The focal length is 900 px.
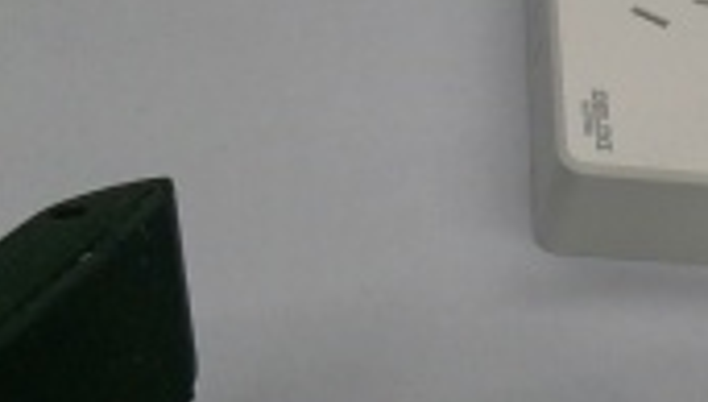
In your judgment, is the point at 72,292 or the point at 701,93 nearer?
the point at 72,292

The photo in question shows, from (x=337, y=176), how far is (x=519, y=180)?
0.036 m

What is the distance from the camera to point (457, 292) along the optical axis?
0.164 metres

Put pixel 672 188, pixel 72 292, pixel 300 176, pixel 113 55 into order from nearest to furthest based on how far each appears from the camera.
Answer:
1. pixel 72 292
2. pixel 672 188
3. pixel 300 176
4. pixel 113 55

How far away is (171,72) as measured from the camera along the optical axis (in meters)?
0.199

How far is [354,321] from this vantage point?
0.161m

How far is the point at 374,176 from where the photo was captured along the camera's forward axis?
0.182 m

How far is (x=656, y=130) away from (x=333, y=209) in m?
0.063

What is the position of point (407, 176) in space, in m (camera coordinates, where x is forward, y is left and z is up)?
(0.182, -0.011, 0.005)

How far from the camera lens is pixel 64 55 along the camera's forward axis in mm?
202

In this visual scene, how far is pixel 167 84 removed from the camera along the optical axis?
0.197m

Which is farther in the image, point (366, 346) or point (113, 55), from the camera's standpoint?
point (113, 55)

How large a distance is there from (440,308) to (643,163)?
0.146 ft

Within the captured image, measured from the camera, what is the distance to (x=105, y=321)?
0.083 m

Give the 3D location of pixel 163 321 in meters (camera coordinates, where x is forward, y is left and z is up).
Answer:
(0.092, 0.018, -0.012)

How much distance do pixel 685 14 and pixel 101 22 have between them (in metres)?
0.125

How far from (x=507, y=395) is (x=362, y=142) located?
2.45 inches

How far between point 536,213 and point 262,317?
5.4cm

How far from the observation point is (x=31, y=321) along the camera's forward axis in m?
0.075

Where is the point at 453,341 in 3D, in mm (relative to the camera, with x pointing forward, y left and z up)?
(158, -18, -25)

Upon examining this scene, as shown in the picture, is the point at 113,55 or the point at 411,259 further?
the point at 113,55

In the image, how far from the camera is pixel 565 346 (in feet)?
0.514

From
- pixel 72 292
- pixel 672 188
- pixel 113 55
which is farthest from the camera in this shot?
pixel 113 55
